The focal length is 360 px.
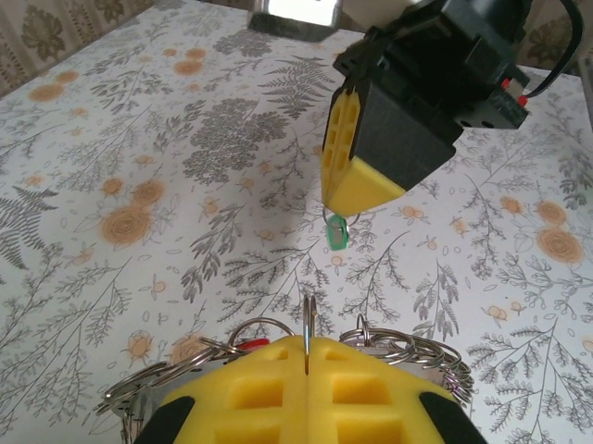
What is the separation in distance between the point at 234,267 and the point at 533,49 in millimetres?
588

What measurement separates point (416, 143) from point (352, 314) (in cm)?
15.4

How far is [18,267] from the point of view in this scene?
0.299 meters

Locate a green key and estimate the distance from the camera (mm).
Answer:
(336, 232), 221 mm

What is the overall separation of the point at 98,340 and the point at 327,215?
0.214m

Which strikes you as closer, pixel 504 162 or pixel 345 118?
pixel 345 118

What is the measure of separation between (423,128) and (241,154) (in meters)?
0.255

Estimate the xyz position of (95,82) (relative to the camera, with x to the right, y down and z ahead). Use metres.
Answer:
(-0.272, -0.187, 0.477)

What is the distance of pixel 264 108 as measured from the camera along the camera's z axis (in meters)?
0.451

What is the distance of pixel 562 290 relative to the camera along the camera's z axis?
302 mm

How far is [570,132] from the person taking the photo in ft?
1.445

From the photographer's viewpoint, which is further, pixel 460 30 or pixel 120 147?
pixel 120 147

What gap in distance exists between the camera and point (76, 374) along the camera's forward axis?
0.248 metres

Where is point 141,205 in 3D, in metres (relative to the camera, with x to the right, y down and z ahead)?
(-0.152, -0.016, 0.346)

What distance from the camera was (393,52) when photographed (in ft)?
0.549

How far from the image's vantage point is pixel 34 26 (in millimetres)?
499

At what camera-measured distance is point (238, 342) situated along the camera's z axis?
0.264 metres

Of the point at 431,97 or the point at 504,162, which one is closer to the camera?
the point at 431,97
